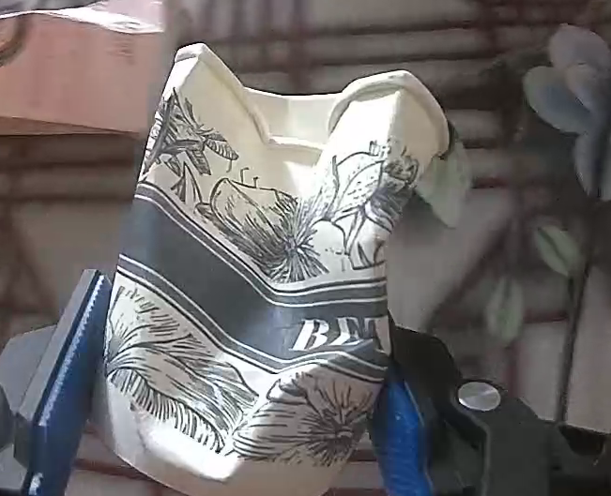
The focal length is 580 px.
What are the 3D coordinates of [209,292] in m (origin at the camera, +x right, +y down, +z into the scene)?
(-0.016, 0.008, 0.100)

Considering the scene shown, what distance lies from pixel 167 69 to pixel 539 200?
0.158 metres

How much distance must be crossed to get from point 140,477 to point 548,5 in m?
0.259

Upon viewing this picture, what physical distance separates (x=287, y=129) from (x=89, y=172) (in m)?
0.154

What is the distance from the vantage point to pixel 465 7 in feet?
0.776

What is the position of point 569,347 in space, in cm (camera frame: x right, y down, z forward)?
(9.4, 3.8, 18.9)

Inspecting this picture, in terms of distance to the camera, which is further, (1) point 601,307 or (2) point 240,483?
(1) point 601,307

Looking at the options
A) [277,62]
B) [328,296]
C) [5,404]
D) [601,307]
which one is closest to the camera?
[5,404]

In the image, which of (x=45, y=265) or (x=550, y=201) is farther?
(x=45, y=265)

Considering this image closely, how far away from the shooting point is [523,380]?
0.617 ft

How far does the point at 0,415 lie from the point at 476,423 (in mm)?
66

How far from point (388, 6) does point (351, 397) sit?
202 millimetres

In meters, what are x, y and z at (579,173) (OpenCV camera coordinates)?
(0.107, -0.024, 0.206)

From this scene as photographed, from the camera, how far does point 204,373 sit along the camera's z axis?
0.095 m

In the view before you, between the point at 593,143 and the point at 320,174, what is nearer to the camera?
the point at 320,174

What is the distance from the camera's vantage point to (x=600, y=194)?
0.202m

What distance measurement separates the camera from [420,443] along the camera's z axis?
0.078 m

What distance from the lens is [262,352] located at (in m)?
0.096

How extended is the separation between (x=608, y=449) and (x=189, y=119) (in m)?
0.093

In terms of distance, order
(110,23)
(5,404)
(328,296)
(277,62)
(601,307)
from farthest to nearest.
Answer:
1. (277,62)
2. (110,23)
3. (601,307)
4. (328,296)
5. (5,404)

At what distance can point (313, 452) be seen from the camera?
9.3 centimetres

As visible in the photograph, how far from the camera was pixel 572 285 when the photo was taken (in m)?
0.195

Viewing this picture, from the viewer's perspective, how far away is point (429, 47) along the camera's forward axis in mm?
233
